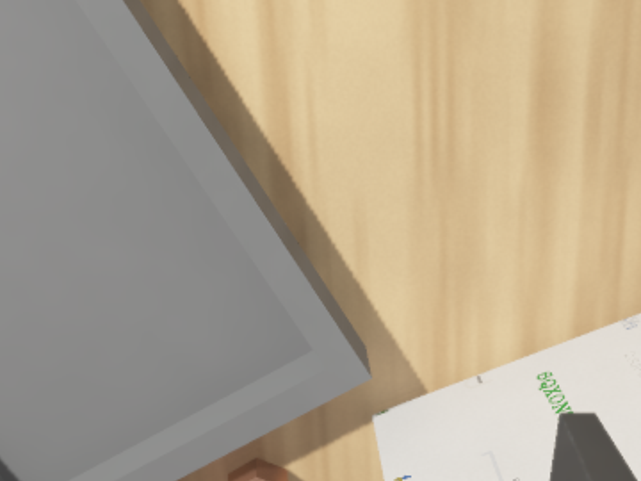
Camera-to-tray at 52,220 range? [mm] Number only.
=> 170
So is the point at 430,200 further from the camera than 300 mm, would you say? Write 1 for yes and 0 for no.
=> 0
What's the distance between the point at 430,200 and the tray at 52,220? [mm] Number only.
=> 72
